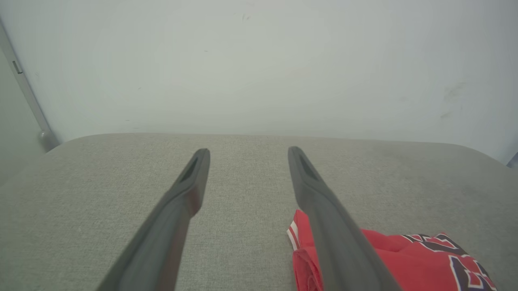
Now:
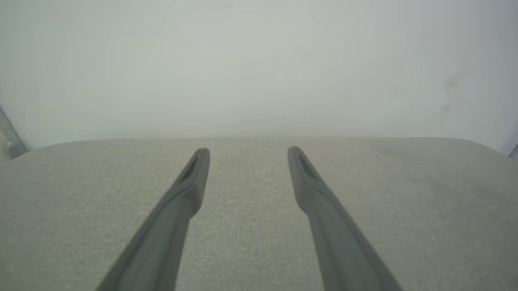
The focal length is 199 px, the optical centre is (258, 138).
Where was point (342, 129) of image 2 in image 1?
[347, 132]
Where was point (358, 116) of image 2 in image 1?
[362, 120]
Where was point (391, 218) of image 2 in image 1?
[383, 205]
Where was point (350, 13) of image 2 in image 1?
[357, 27]
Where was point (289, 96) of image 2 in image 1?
[299, 99]
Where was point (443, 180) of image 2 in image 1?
[433, 178]
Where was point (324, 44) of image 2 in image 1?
[333, 54]
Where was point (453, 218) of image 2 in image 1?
[438, 209]
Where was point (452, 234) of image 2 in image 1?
[435, 221]
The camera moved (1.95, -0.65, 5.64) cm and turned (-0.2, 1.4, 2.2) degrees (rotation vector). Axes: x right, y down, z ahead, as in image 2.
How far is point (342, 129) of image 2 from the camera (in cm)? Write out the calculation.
Same point in image 1: (347, 132)
Lens distortion: small
With the camera's turn undone = (347, 132) rotated by (0.2, -1.4, -2.2) degrees = (341, 128)
Shift in x = 341 − 342 = -1 px, too small to triangulate
Estimated depth ≈ 66.8 cm
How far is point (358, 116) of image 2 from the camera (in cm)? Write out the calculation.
Same point in image 1: (362, 120)
Lens distortion: small
With the camera's turn undone = (362, 120) rotated by (0.2, -1.4, -2.2) degrees = (355, 116)
Shift in x = 355 − 358 = -3 px, too small to triangulate
Estimated depth ≈ 64.8 cm
